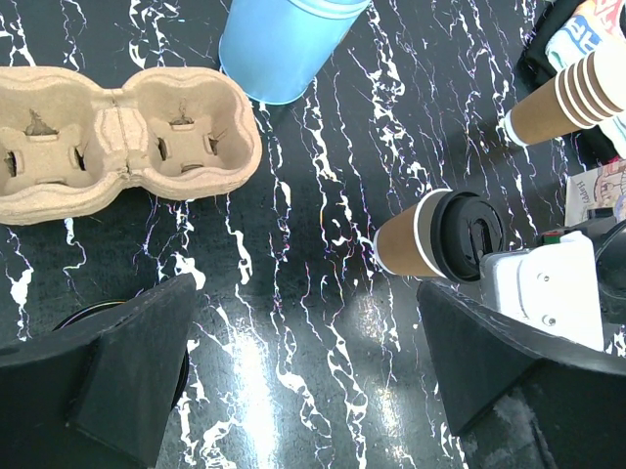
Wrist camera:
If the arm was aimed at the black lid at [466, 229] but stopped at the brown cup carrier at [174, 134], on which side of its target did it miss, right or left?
left
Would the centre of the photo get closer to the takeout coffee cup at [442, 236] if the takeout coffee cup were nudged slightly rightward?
no
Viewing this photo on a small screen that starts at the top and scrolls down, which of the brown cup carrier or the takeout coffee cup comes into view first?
the brown cup carrier
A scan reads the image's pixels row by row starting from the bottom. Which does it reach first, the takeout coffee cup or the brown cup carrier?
the takeout coffee cup
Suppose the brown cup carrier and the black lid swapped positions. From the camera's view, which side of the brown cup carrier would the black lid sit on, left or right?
left
